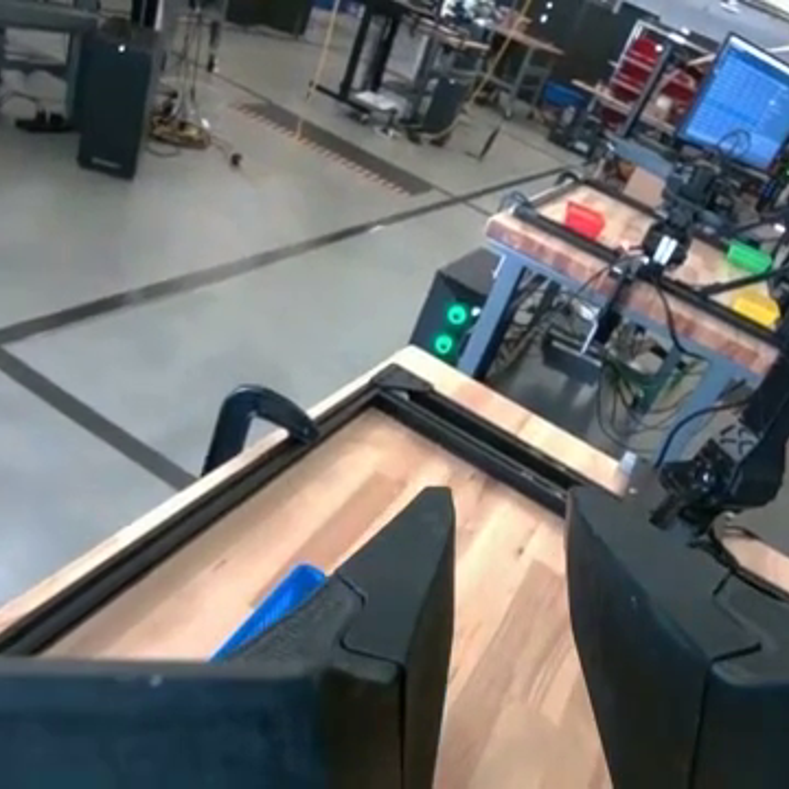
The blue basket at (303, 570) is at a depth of 51.0 centimeters.
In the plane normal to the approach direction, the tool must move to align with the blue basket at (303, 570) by 11.8 centimeters left and 23.4 centimeters down.
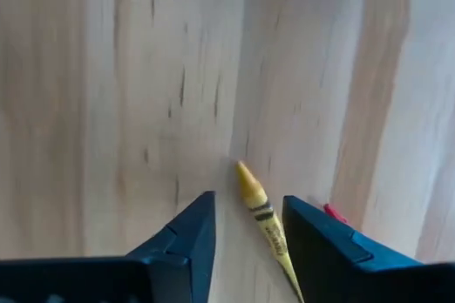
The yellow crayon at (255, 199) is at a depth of 11.7 centimeters.
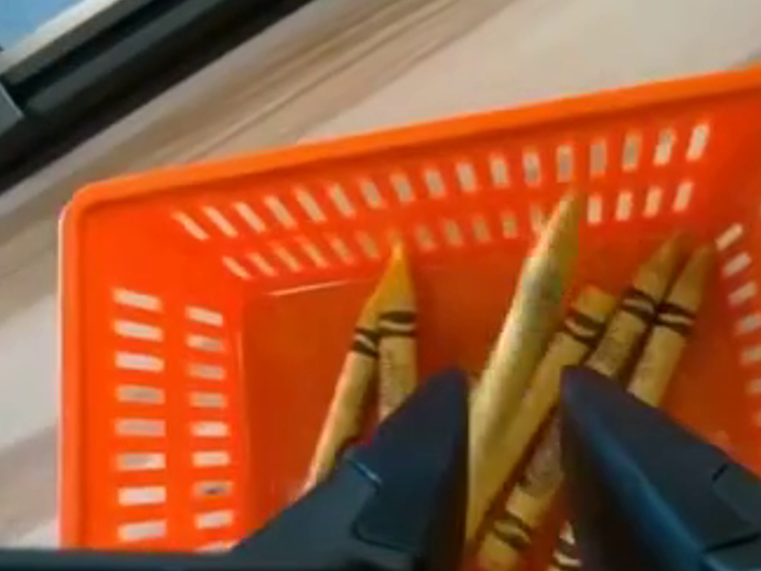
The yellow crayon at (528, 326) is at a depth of 16.3 centimeters.
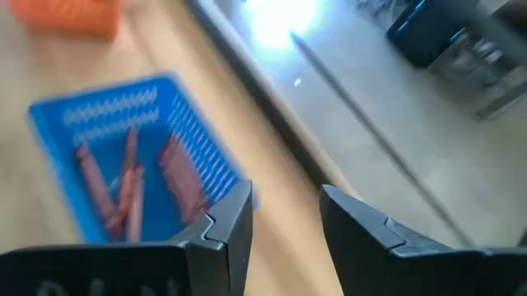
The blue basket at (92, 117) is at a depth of 22.9 centimeters.
